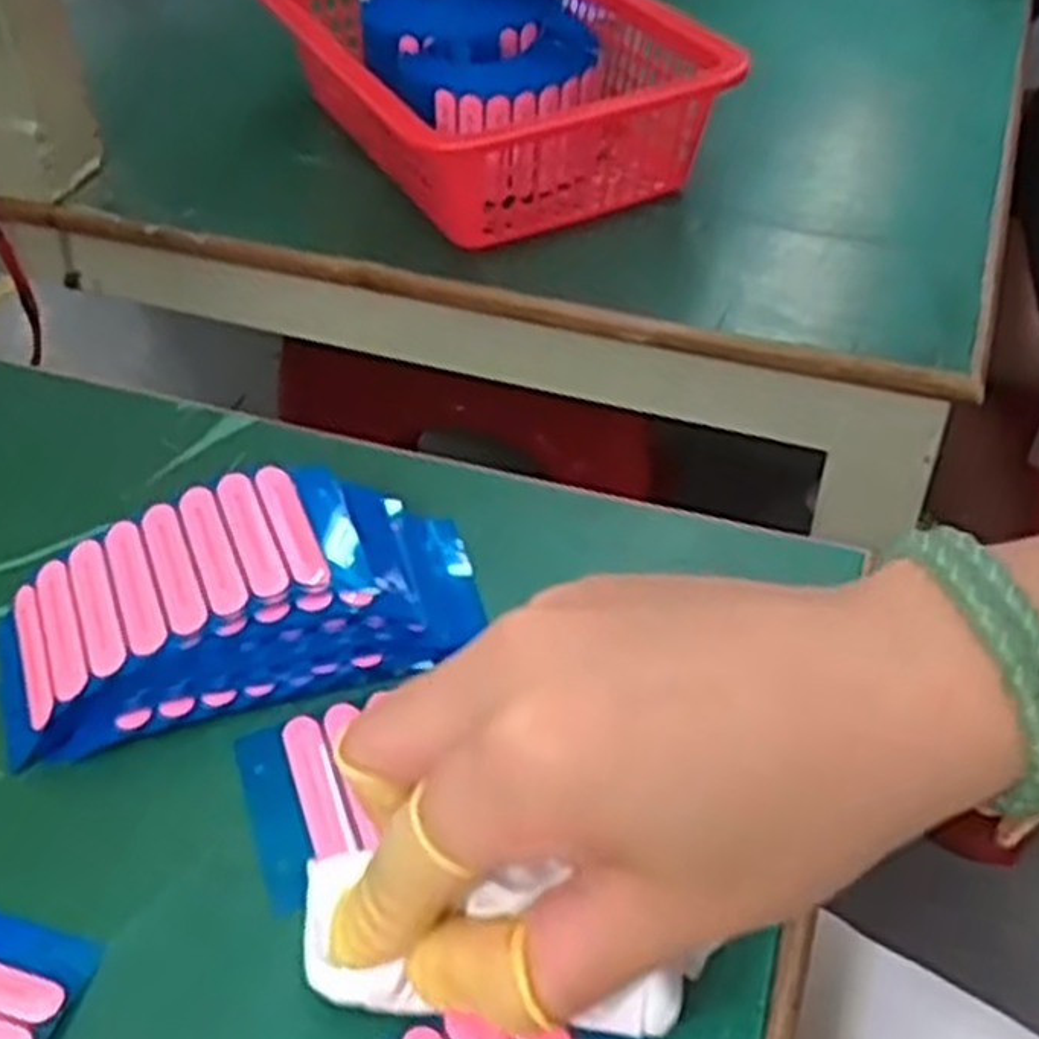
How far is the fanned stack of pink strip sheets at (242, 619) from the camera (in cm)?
34.8
